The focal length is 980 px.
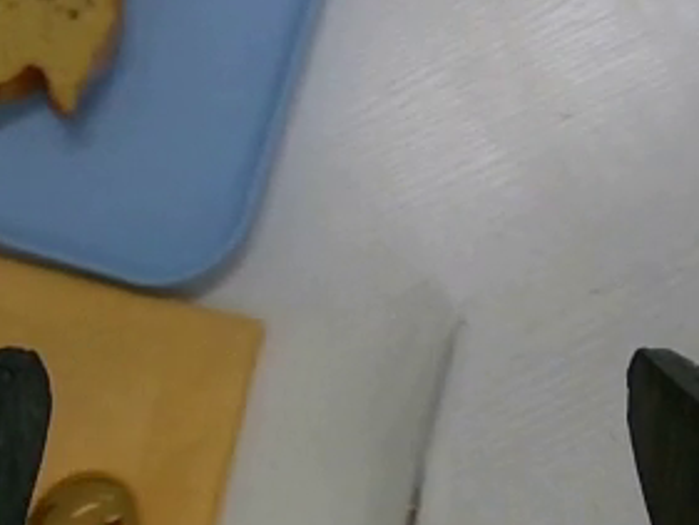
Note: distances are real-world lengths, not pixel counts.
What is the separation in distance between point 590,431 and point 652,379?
0.207m

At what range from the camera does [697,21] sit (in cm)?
34.5

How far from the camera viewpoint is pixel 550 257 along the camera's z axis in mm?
343

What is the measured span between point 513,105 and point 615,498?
0.142 meters

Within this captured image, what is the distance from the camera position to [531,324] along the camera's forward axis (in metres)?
0.341

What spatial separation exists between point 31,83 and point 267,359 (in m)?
0.129

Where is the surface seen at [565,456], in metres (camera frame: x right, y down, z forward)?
(0.075, 0.067, 0.336)

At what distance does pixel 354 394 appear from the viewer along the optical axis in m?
0.345

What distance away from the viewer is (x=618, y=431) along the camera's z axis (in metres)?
0.335

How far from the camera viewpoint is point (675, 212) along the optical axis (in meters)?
0.340

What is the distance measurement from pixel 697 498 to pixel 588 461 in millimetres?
224

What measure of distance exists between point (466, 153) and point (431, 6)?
2.21 inches

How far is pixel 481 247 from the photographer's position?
0.345 m

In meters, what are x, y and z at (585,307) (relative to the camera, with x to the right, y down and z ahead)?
(0.083, 0.016, 0.340)

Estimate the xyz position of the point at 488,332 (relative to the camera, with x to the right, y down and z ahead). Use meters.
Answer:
(0.049, 0.024, 0.342)

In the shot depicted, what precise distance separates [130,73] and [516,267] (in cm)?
15.8

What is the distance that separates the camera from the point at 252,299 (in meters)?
0.351

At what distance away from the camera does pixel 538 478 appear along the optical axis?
0.336m
